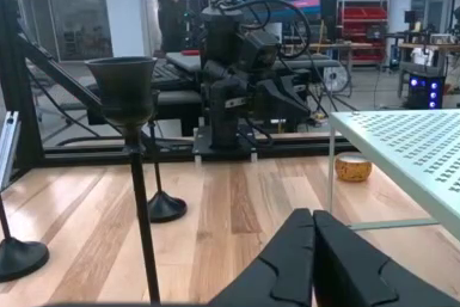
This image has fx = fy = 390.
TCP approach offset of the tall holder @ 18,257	24.8 cm.
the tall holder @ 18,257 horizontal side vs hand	Left.
